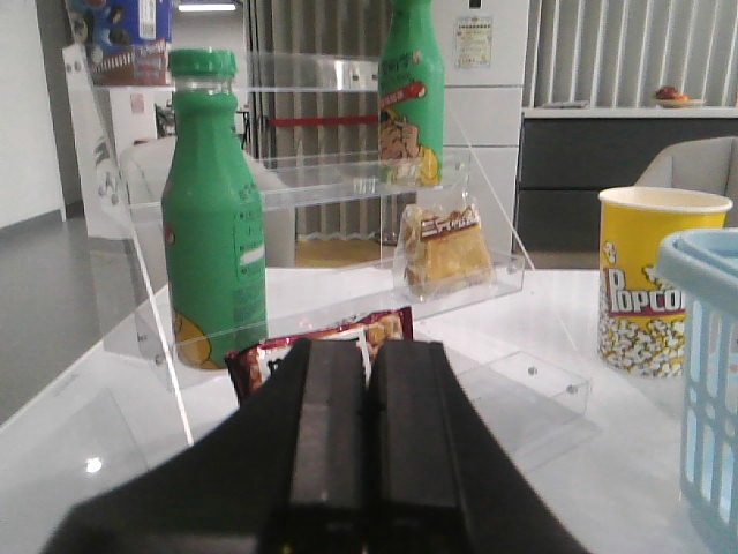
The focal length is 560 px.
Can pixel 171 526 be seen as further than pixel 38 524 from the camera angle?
No

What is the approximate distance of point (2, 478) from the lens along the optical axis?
1.417 feet

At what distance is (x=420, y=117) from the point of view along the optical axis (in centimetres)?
53.6

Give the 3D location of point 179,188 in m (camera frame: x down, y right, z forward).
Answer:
(-0.040, -0.122, 0.363)

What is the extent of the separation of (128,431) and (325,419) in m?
0.473

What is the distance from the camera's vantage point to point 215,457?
0.244 feet

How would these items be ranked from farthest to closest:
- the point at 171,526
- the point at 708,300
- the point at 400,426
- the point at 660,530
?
the point at 660,530
the point at 708,300
the point at 400,426
the point at 171,526

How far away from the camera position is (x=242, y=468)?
2.86 inches

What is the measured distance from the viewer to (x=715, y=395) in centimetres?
34.8

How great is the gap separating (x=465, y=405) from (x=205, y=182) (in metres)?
0.301

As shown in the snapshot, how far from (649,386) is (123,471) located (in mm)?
487

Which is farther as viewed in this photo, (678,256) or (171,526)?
(678,256)

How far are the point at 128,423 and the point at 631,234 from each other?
0.500 meters

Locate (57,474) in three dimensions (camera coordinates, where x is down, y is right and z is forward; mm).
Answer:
(171, -240, 437)

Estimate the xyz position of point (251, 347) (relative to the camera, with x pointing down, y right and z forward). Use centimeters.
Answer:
(6.1, -7.5, 36.0)

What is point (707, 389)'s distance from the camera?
0.356 metres

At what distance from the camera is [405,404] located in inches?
3.61

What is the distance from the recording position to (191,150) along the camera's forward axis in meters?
0.361

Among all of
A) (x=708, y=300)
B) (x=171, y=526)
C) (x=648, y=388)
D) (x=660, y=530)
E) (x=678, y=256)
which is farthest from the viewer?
(x=648, y=388)

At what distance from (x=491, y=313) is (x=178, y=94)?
0.524 m

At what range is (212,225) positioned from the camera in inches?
14.28

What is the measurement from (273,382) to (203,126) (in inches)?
11.53
